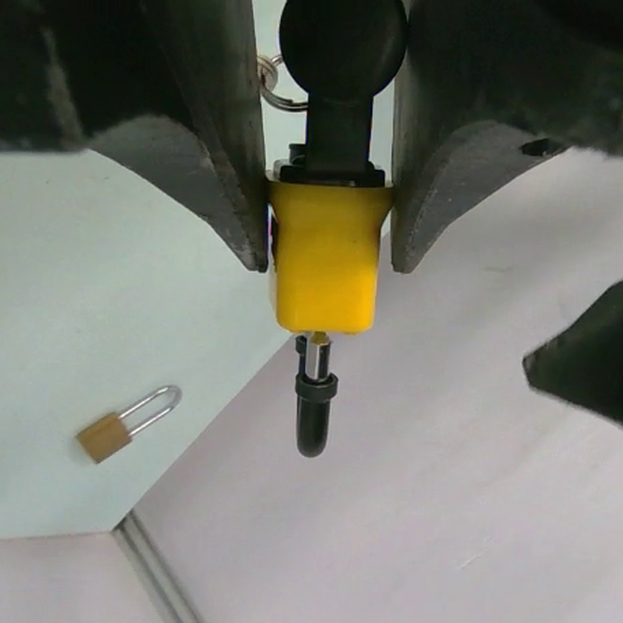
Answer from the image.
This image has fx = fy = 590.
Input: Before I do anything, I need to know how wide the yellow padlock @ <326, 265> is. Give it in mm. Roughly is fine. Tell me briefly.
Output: Just about 22 mm.
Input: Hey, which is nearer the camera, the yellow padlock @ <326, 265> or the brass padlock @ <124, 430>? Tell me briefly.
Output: The yellow padlock is closest.
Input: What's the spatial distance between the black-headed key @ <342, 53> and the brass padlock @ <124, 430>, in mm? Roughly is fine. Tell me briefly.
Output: Around 587 mm.
